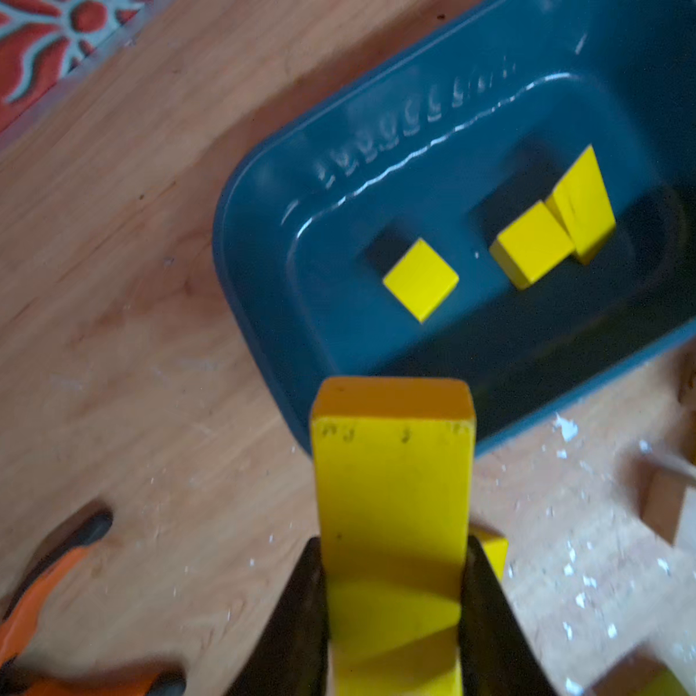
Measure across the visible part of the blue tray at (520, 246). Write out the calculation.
Physical size ≈ 16.5 cm
Edges: (410, 48), (600, 388)
Size in the image = √((600 - 410)² + (388 - 48)²) = 389 px
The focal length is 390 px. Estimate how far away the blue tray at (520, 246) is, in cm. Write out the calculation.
Depth = focal length × physical size / size in the image = 390 × 16.5 / 389 = 16.5 cm
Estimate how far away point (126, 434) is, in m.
0.249
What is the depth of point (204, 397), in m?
0.246
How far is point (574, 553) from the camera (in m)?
0.224
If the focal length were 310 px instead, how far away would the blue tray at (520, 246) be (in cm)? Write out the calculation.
Depth = focal length × physical size / size in the image = 310 × 16.5 / 389 = 13.1 cm
